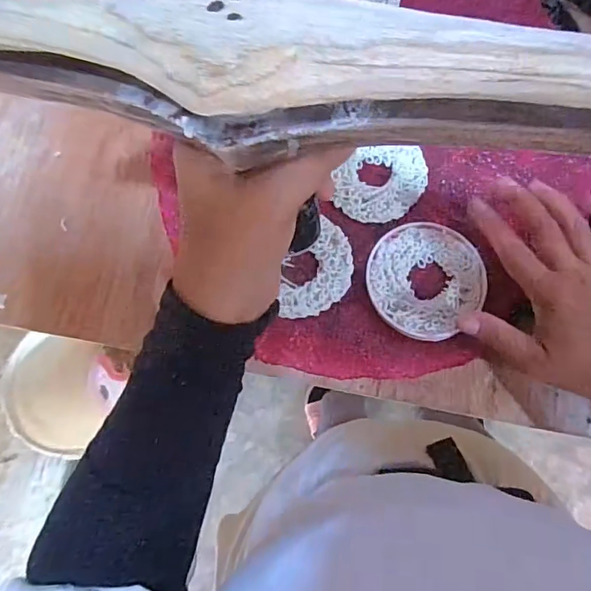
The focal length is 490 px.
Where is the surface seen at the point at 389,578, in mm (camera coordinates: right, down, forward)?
(49, 140, 257)

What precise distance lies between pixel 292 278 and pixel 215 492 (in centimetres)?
97.2

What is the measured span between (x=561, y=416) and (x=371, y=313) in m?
0.160

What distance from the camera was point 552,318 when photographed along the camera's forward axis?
29.4 centimetres

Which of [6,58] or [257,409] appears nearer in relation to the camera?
[6,58]

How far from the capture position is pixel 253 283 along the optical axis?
0.753 ft

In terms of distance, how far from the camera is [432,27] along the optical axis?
14.4 centimetres

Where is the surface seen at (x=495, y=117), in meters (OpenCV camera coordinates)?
(0.074, -0.066, 0.166)

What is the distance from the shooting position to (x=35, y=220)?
0.408 metres

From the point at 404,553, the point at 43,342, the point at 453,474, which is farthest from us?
the point at 43,342

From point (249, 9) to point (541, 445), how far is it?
1275 mm

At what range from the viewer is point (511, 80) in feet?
0.451

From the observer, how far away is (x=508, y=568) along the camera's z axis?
248 mm

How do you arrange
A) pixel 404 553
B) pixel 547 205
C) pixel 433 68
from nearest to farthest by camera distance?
pixel 433 68, pixel 404 553, pixel 547 205

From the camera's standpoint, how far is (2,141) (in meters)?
0.419

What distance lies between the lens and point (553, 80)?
13.3cm

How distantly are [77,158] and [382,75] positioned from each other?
0.337 meters

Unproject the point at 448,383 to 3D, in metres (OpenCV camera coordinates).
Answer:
(0.115, 0.064, 0.360)

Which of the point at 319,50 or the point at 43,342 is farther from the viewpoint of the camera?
the point at 43,342

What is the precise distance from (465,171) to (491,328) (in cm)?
13.7

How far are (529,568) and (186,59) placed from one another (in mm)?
276

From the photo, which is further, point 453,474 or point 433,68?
point 453,474

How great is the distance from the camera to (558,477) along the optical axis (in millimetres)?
1202
